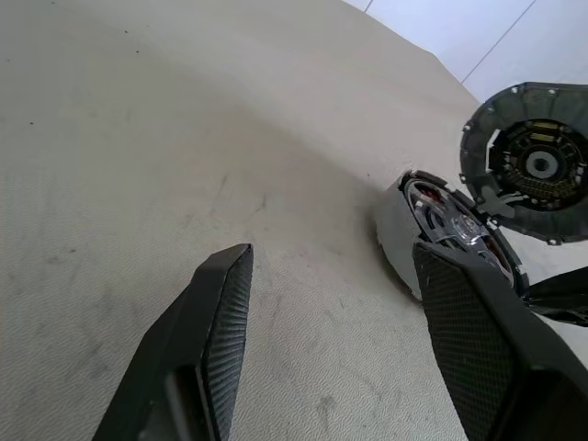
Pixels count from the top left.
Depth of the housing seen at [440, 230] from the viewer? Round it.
19 centimetres

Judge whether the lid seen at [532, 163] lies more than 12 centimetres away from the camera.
yep

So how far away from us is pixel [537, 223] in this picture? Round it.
20 centimetres

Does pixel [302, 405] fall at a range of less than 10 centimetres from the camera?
nope

